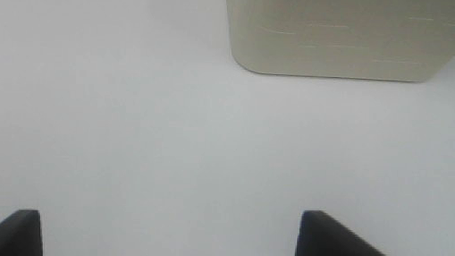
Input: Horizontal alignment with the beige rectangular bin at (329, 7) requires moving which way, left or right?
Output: Right, I think.
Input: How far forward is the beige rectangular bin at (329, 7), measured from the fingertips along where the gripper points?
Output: I'd say 28.0 cm.
